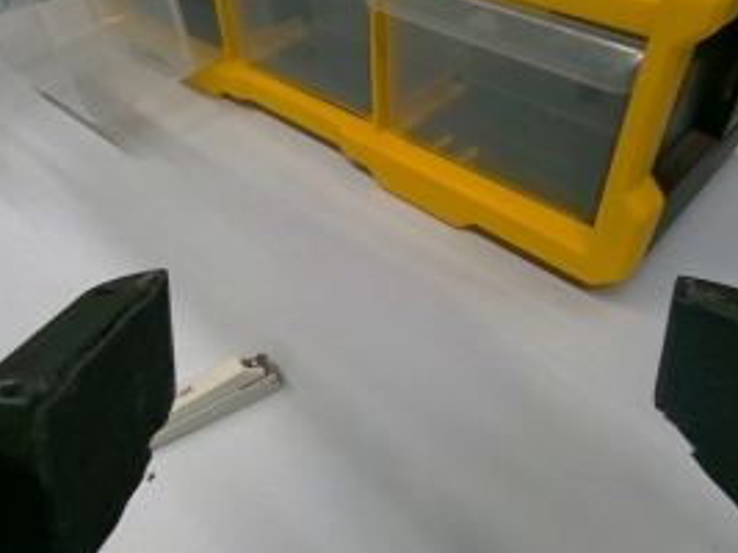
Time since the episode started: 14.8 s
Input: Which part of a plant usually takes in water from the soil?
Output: The roots
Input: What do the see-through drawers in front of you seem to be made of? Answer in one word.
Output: Plastic
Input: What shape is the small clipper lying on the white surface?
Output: It is long, narrow and straight.
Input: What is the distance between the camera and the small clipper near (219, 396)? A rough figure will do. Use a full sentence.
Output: Relative to the camera, the small clipper near (219, 396) sits at a depth of 22cm.
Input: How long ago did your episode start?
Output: 14.8 s ago
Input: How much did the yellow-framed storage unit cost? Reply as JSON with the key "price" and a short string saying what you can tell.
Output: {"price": "can't tell from the photo"}
